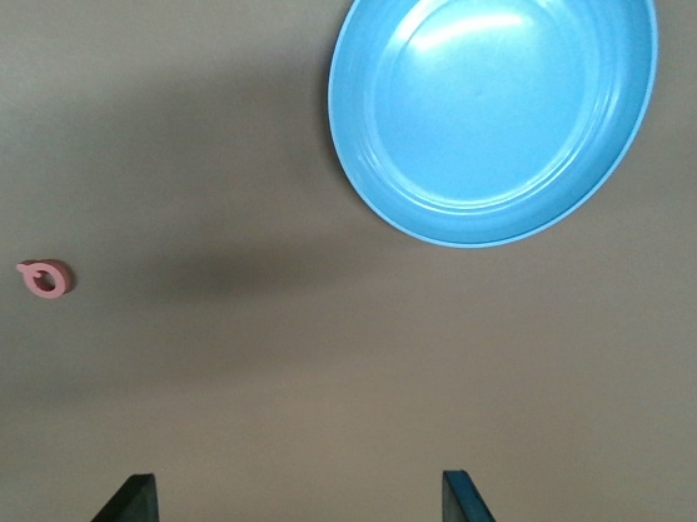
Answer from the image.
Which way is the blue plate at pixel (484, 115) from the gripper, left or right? Right
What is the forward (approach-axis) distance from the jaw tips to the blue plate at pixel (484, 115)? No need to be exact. About 18 cm
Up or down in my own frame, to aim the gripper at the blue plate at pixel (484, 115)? Up
